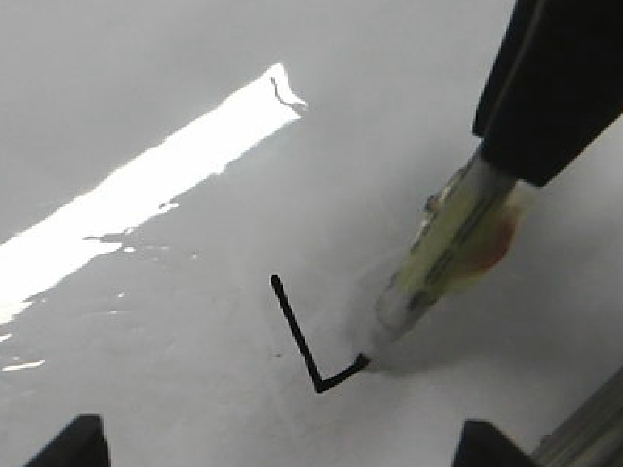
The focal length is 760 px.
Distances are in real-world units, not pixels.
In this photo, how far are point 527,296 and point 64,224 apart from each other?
17.7 cm

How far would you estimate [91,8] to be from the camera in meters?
0.309

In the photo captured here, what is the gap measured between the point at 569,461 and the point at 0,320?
8.01 inches

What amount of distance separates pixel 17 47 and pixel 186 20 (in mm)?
68

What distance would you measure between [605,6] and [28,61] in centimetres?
20.9

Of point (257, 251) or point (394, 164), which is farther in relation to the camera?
point (394, 164)

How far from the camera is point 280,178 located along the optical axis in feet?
0.982

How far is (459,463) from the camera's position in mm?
104

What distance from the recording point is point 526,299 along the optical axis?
299 mm

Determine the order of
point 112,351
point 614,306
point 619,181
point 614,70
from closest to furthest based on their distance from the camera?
point 614,70, point 112,351, point 614,306, point 619,181

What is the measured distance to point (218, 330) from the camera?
0.269m

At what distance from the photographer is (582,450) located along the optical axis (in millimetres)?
275

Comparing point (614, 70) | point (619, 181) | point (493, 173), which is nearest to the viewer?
point (614, 70)

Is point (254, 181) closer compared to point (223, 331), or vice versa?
point (223, 331)

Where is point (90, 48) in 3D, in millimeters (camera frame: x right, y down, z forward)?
(-88, -73, 302)

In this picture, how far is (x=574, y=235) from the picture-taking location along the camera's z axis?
1.035ft

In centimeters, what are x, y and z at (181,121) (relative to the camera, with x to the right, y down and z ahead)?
(-5.1, -4.4, 30.0)

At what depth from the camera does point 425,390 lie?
27.5 centimetres

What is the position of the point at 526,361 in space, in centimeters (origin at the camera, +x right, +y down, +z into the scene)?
(8.0, 4.8, 28.8)

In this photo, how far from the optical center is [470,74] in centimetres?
33.8

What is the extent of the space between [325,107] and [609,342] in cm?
14.5

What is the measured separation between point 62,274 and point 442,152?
0.159 metres

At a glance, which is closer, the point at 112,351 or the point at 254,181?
the point at 112,351
